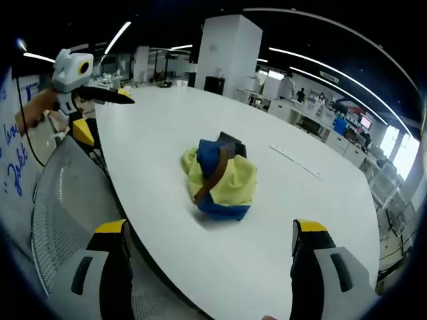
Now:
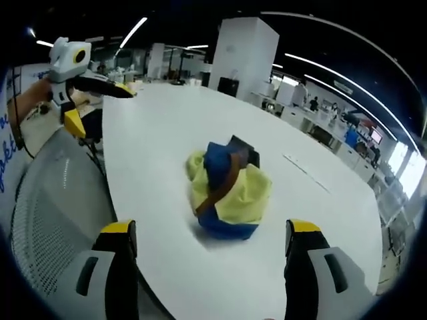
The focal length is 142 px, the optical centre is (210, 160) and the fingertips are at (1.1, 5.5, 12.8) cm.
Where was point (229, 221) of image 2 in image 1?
[223, 204]
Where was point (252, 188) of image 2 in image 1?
[240, 175]
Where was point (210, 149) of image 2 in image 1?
[201, 146]
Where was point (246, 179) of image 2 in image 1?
[235, 168]
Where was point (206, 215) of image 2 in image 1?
[203, 201]
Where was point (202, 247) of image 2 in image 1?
[202, 228]
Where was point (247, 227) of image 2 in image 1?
[240, 208]
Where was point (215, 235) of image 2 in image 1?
[212, 216]
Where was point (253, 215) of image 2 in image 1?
[244, 197]
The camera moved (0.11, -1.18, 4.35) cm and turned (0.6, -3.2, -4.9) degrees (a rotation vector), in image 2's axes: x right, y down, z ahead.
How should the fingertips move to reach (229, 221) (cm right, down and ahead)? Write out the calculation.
In image 1: (223, 204)
Lens distortion: too large to triangulate
Depth by eye: about 22.8 cm
Right of the camera: about 3.2 cm
Down from the camera: about 10.6 cm
Offset = (right, down, depth) - fingertips = (3.2, 10.6, 22.8) - (1.1, 5.5, 12.8) = (2.1, 5.1, 10.0) cm
Would closing now pinch that exact spot? no
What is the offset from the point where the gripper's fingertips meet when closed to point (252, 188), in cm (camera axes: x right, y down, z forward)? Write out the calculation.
In image 1: (240, 175)
Lens distortion: small
Without the rotation = (240, 175) rotated by (-0.6, 3.2, 4.9) degrees = (247, 180)
Parallax in y = 180 - 188 = -8 px, too small to triangulate
Depth by eye: about 26.0 cm
Right of the camera: about 8.0 cm
Down from the camera: about 5.3 cm
Offset = (right, down, depth) - fingertips = (8.0, 5.3, 26.0) - (1.1, 5.5, 12.8) = (6.9, -0.2, 13.2) cm
Would closing now pinch that exact spot? no
